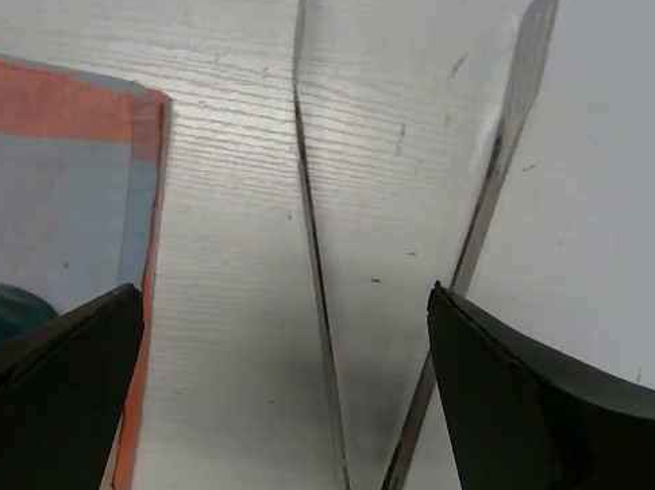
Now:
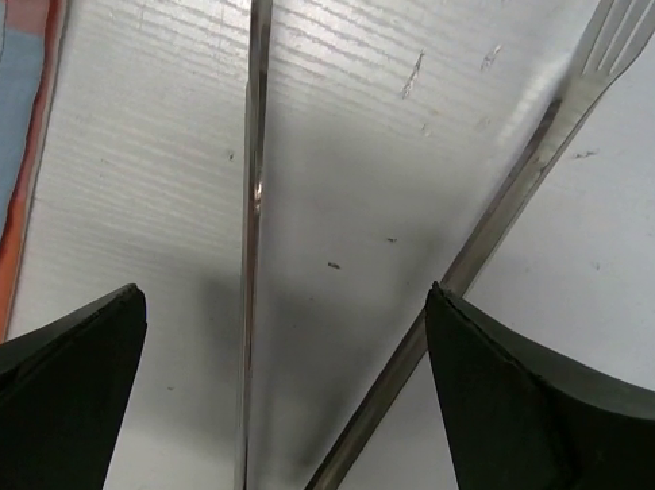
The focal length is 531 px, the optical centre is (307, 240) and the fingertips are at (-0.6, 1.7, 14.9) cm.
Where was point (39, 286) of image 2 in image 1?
[165, 342]
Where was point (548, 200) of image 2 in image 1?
[512, 203]
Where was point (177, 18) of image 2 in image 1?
[239, 133]
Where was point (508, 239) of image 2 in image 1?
[492, 236]
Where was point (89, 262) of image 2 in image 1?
[201, 314]
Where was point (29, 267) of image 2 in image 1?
[157, 327]
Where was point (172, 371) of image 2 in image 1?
[269, 388]
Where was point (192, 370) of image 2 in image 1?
[285, 383]
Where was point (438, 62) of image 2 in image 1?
[415, 128]
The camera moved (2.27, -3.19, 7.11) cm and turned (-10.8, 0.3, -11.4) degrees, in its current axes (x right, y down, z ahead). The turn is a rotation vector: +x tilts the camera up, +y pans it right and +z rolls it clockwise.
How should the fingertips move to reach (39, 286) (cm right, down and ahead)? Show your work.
In image 1: (165, 342)
Lens distortion: small
With the camera's turn undone = (165, 342) rotated by (10.8, -0.3, 11.4) degrees = (157, 212)
Shift in x = 157 - 39 = 118 px
Pixels from centre = 157 - 307 = -150 px
Depth = (focal length * move right - pixels from centre * move ahead) / shift = (531 * 2.27 - (-150) * 7.11) / 118 = (1205.37 - (-1066.5)) / 118 = 2271.87 / 118 = 19.3 cm
Right of the camera = (x - centre x) * depth / focal length = (39 - 307) * 19.3 / 531 = -9.7 cm
Down from the camera = (y - centre y) * depth / focal length = (286 - 240) * 19.3 / 531 = 1.7 cm
Offset = (right, down, depth) - fingertips = (-9.7, 1.7, 19.3) - (-0.6, 1.7, 14.9) = (-9.1, 0.0, 4.4) cm
Is that point where the fingertips would close? no
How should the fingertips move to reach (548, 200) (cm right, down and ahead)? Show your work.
In image 1: (512, 203)
Lens distortion: small
With the camera's turn undone = (512, 203) rotated by (10.8, -0.3, 11.4) degrees = (527, 143)
Shift in y = 143 - 200 = -57 px
Pixels from centre = 143 - 240 = -97 px
Depth = (focal length * move down - pixels from centre * move ahead) / shift = (531 * (-3.19) - (-97) * 7.11) / (-57) = (-1693.89 - (-689.67)) / (-57) = -1004.22 / (-57) = 17.6 cm
Right of the camera = (x - centre x) * depth / focal length = (548 - 307) * 17.6 / 531 = 8.0 cm
Down from the camera = (y - centre y) * depth / focal length = (200 - 240) * 17.6 / 531 = -1.3 cm
Offset = (right, down, depth) - fingertips = (8.0, -1.3, 17.6) - (-0.6, 1.7, 14.9) = (8.6, -3.0, 2.7) cm
Is that point where the fingertips would close? no
